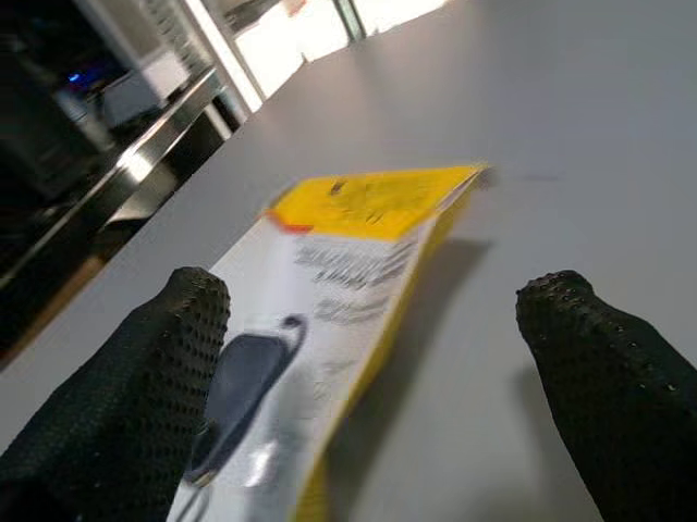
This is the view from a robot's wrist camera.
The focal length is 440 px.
- How far away does the point at (99, 104) sit from the point where this was shot?
- Around 1.02 metres.
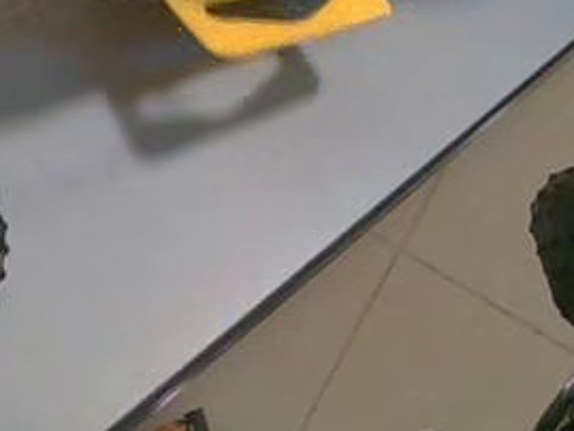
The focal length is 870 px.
- How far away does the point at (131, 402) sit from the point where this was shot?
- Around 0.17 metres.
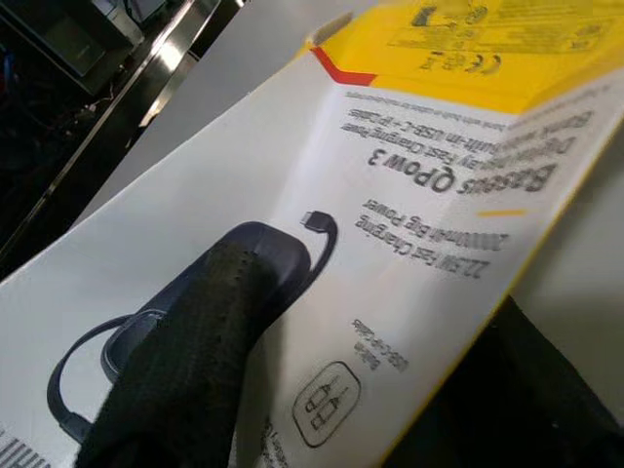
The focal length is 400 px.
- How far away does the point at (194, 269) sit from the point where this was shot?
- Around 0.11 metres.
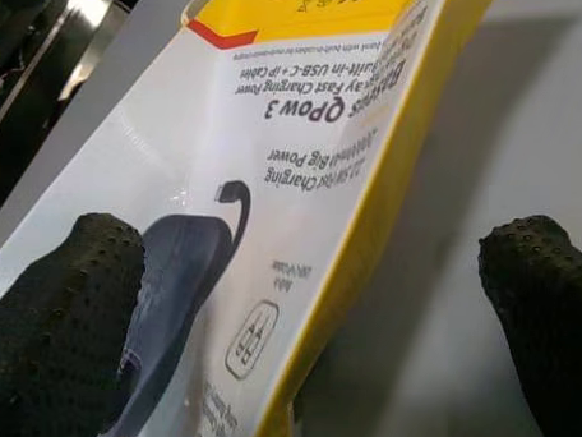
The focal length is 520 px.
- How far away does the point at (430, 377) sit from the point where this was shot?
- Around 0.10 metres.
